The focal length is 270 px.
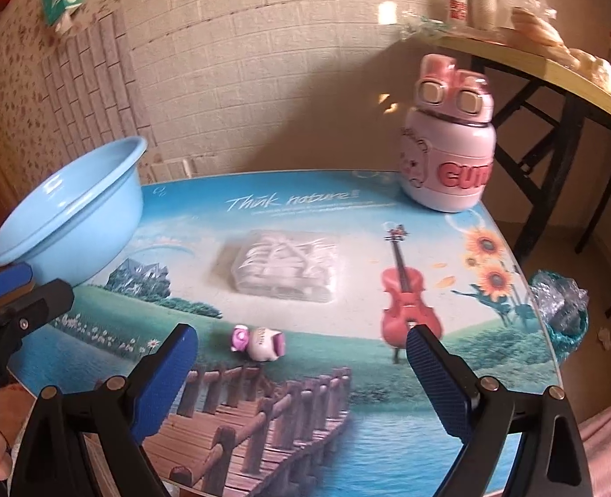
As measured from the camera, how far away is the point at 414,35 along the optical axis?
395mm

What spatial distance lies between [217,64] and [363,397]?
2.897 ft

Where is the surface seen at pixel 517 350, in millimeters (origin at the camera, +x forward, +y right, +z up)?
(146, 157, -75)

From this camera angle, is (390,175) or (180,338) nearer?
(180,338)

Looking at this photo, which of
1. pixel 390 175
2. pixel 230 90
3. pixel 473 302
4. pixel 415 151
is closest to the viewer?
pixel 473 302

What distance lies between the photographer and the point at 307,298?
0.199 meters

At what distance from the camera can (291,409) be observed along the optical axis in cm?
14.1

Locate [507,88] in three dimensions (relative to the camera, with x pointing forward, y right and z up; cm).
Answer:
(46.5, 52.8, 41.4)

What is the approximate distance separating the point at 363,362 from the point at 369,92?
2.506 ft

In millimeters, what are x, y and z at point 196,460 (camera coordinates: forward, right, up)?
(115, -64, -126)

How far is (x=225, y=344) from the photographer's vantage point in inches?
6.99

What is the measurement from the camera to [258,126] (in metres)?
0.807

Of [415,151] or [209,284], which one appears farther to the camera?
[415,151]

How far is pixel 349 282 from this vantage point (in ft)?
0.695

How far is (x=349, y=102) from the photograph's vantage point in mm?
721

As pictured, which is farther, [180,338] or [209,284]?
[209,284]

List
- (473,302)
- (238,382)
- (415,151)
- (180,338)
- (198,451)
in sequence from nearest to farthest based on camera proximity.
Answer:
(180,338) < (198,451) < (238,382) < (473,302) < (415,151)

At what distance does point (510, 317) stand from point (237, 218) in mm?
282

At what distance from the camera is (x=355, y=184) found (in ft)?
1.054

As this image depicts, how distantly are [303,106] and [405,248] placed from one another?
2.219 ft

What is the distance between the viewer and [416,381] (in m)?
0.147

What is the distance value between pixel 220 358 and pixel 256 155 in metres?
0.823

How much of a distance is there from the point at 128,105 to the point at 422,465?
1169mm
